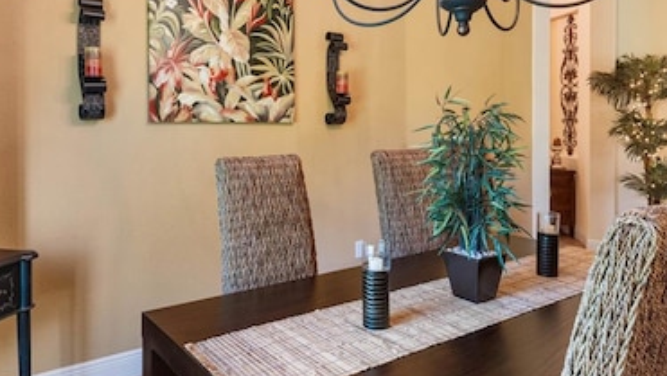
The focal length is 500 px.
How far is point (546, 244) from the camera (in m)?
1.85
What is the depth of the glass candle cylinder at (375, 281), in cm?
134.0
